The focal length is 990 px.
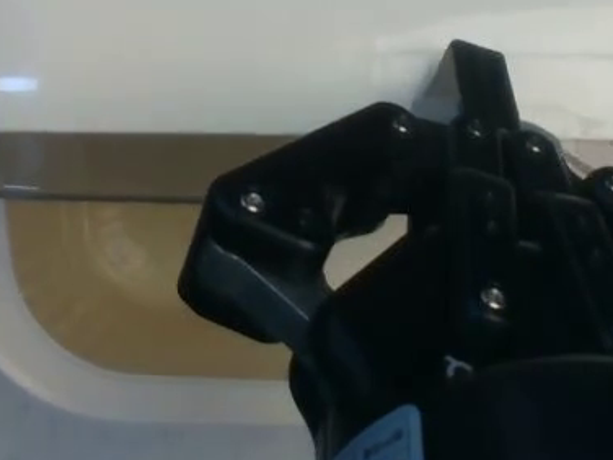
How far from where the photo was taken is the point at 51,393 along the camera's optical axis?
42.5cm

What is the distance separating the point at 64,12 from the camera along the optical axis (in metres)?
0.280

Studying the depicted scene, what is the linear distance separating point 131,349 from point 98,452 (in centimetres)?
13.0

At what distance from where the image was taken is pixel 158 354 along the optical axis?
0.453 meters

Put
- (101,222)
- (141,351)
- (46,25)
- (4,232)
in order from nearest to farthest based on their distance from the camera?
(46,25), (4,232), (141,351), (101,222)

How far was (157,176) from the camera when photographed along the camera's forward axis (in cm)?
28.6

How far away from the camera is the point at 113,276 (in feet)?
1.787

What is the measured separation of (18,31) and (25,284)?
175mm

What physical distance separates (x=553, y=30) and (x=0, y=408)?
1.312ft

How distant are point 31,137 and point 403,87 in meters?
0.107

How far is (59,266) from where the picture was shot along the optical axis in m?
0.503

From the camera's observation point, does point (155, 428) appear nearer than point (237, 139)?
No

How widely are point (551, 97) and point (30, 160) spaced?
0.152 meters

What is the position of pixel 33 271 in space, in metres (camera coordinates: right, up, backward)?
(-0.122, -0.019, -0.449)

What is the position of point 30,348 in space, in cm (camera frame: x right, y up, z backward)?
(-11.6, -5.0, -42.2)

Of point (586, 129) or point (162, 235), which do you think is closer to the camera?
point (586, 129)

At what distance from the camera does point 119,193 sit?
0.287 metres

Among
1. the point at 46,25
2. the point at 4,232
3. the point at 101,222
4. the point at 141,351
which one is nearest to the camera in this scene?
the point at 46,25

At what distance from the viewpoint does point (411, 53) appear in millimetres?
286

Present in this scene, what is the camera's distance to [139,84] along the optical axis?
28.1 cm

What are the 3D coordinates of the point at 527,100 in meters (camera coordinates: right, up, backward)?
(0.064, 0.038, -0.287)

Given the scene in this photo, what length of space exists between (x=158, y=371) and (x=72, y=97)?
0.176m

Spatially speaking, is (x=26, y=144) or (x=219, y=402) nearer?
(x=26, y=144)
